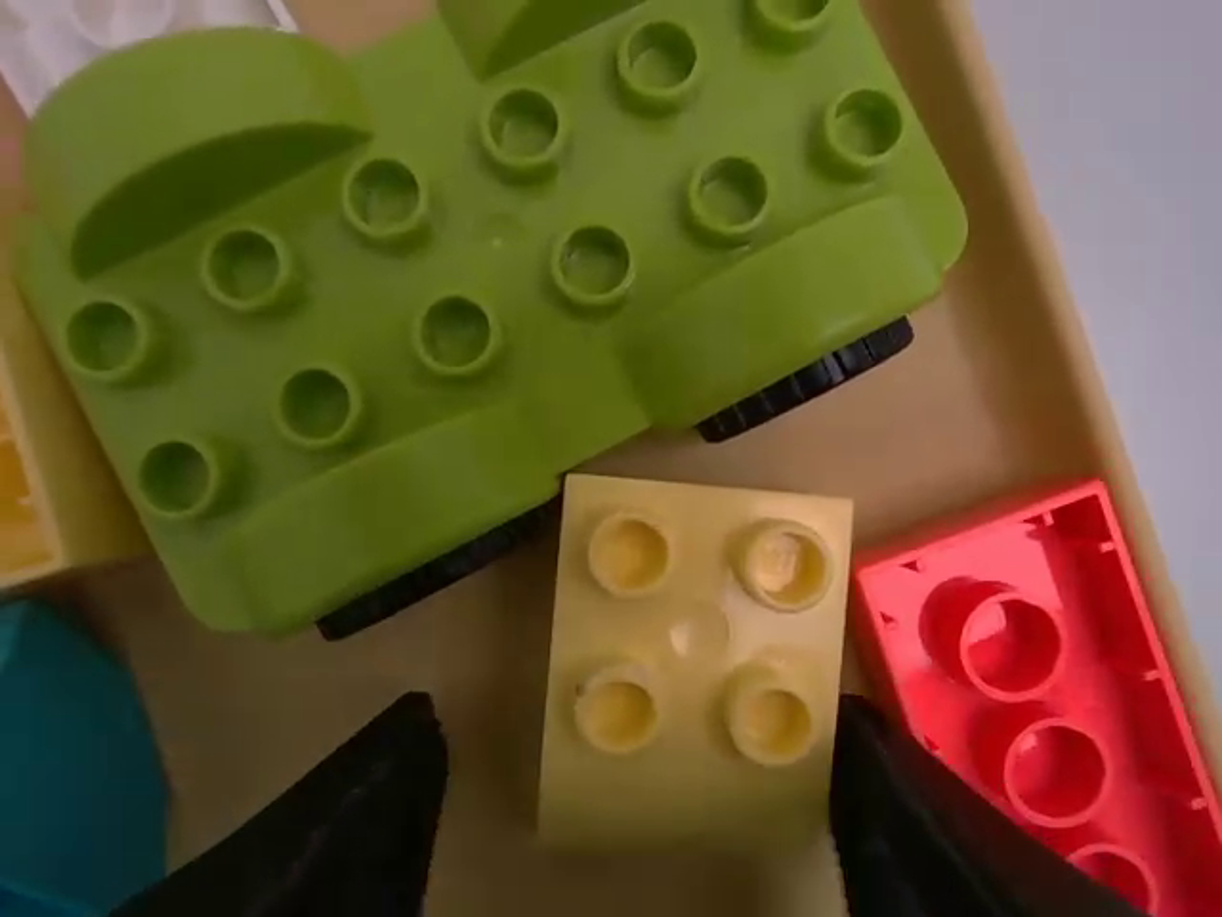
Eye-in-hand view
(1) Determine the physical width of the pale yellow two-by-two block located at (701, 648).
Solution: It measures about 32 mm.
(2) Find the distance between the teal block located at (65, 767) and the camera.
Solution: The camera is 85 mm from the teal block located at (65, 767).
(3) So how far away from us is the red block located at (1051, 690) in this picture?
Solution: Depth: 90 mm.
(4) What's the camera's distance to the pale yellow two-by-two block located at (701, 648)?
Solution: I'd say 81 mm.
